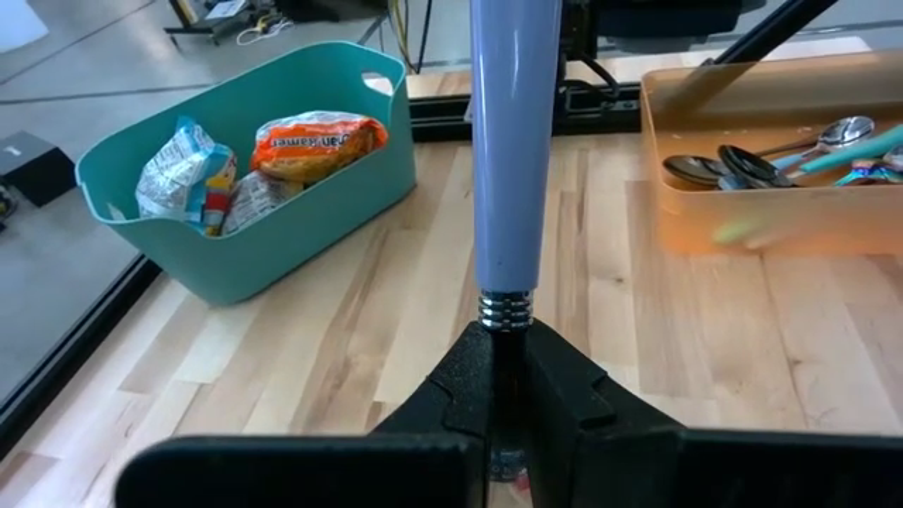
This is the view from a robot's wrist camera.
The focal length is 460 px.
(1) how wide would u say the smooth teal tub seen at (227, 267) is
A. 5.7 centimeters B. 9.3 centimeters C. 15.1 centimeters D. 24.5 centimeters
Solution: D
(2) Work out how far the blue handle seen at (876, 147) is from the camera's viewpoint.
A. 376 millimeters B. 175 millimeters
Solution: A
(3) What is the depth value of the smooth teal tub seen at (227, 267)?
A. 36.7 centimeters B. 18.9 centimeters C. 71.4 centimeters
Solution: A
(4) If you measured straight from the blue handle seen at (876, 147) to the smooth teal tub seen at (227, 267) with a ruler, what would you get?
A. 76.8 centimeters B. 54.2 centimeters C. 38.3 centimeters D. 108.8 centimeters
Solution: B
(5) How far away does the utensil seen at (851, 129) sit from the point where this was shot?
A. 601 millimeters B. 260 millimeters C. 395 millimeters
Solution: C
